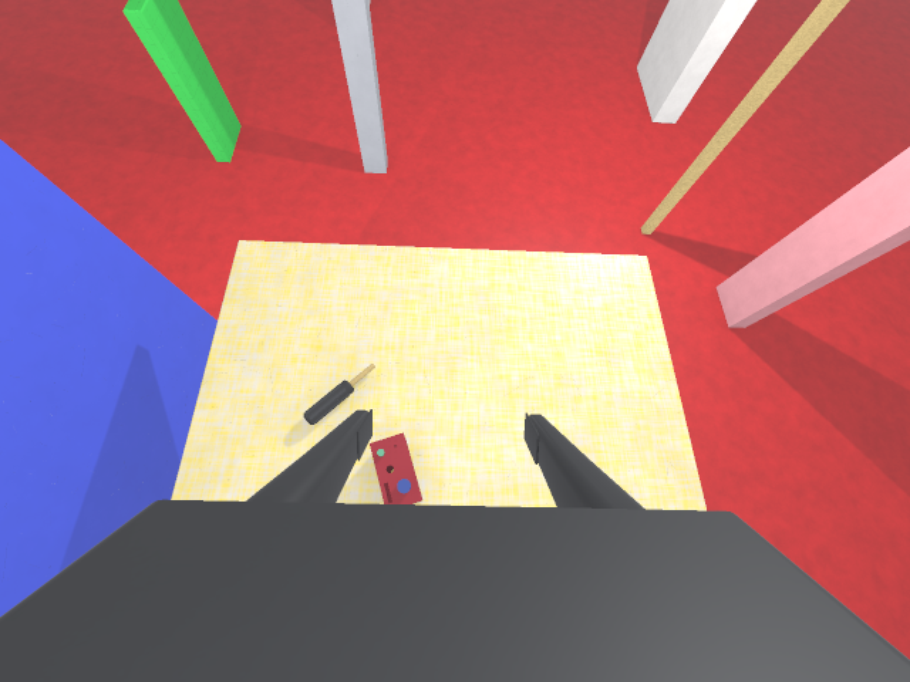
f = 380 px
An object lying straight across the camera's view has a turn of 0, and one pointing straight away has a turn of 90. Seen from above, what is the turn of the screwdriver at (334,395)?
44°.
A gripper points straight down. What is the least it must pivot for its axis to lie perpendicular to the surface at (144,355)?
90°.
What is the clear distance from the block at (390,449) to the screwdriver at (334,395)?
8.3 cm.
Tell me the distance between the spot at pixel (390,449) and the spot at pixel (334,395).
12.5 cm.
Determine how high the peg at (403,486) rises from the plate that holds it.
1.0 cm.
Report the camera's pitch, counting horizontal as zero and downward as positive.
67°.
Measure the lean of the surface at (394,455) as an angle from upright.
89°.
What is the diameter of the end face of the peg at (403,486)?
1.6 cm.
